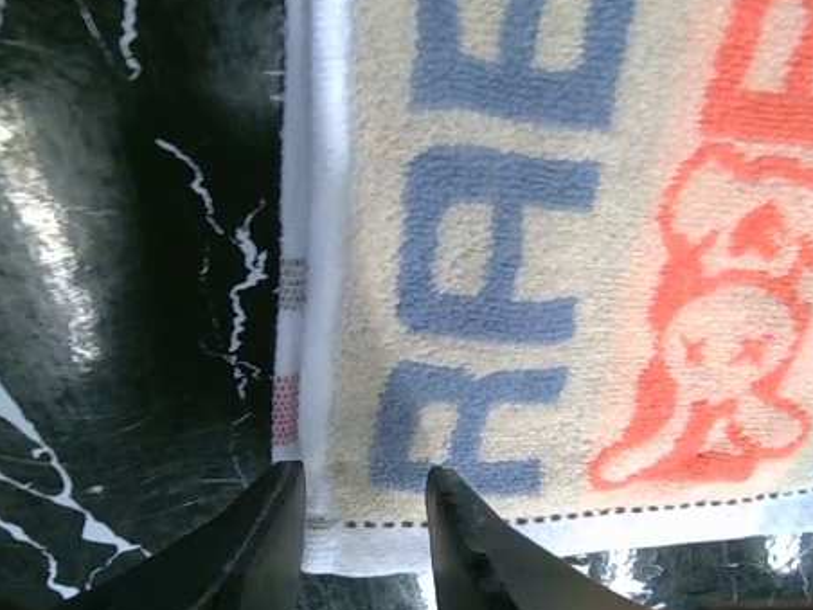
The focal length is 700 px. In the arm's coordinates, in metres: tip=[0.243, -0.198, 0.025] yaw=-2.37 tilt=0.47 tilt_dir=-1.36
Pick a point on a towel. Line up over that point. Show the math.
Towel: pixel (616, 218)
Where the gripper would land: (356, 470)
Error right in the image ≈ 0.053 m
Error up in the image ≈ 0.053 m
Image right, in the arm's axes = (cos(yaw), sin(yaw)) = (cos(-2.37), sin(-2.37)) = (-0.717, -0.697)
Image up, in the arm's axes = (-sin(yaw), cos(yaw)) = (0.697, -0.717)
Move = error right * image right + error up * image up = 0.053 * (-0.717, -0.697) + 0.053 * (0.697, -0.717) = (-0.001, -0.075) m
Target = tip + move = (0.243, -0.198) + (-0.001, -0.075) = (0.242, -0.273) m
Distance to move = sqrt((-0.001)^2 + (-0.075)^2) = 0.075 m
Already lined up (within 0.02 m)? 0.075 >= 0.02, so no
